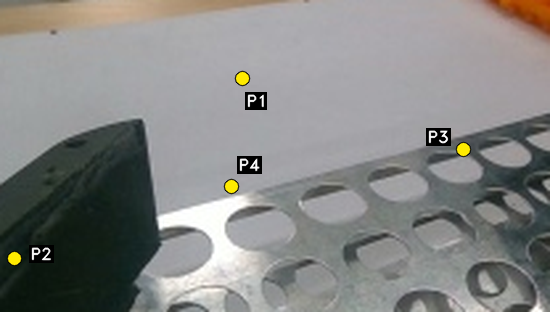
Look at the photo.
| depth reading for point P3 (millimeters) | 196 |
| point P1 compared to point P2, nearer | point P2 |
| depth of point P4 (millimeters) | 292 |
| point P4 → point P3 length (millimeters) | 130 |
